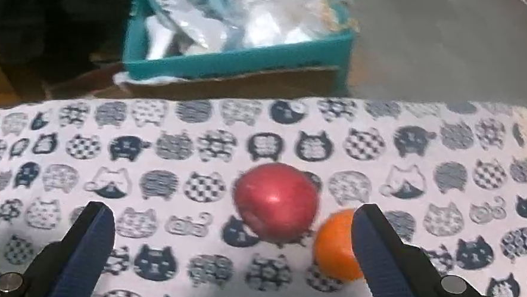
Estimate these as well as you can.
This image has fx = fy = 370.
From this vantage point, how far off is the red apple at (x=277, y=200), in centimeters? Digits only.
29.5
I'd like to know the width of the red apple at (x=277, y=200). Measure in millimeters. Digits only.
71
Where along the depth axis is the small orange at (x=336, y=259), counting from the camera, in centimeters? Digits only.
27.5
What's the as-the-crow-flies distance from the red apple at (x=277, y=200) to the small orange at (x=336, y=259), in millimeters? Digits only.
71
